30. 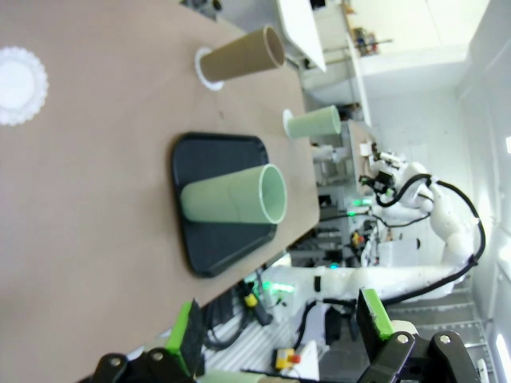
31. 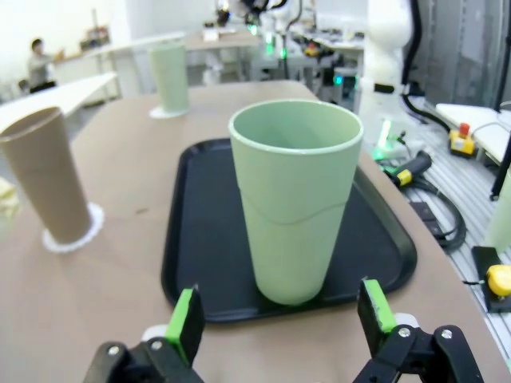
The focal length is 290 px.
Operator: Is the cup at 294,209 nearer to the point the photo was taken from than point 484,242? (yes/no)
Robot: yes
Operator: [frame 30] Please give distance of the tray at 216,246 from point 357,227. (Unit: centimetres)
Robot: 190.8 cm
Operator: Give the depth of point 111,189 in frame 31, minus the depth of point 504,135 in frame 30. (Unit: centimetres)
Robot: -213.5 cm
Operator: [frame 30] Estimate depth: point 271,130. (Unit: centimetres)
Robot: 80.9 cm
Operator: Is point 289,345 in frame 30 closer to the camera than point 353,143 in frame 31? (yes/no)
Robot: no
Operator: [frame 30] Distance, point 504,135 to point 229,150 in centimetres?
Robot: 369.0 cm
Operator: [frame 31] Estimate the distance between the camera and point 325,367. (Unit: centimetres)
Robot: 19.9 cm
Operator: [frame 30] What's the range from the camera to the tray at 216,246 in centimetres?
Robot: 54.6 cm
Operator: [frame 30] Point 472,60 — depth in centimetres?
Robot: 280.1 cm
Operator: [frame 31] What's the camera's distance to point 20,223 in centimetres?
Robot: 34.9 cm
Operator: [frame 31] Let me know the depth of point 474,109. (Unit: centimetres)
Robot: 91.3 cm
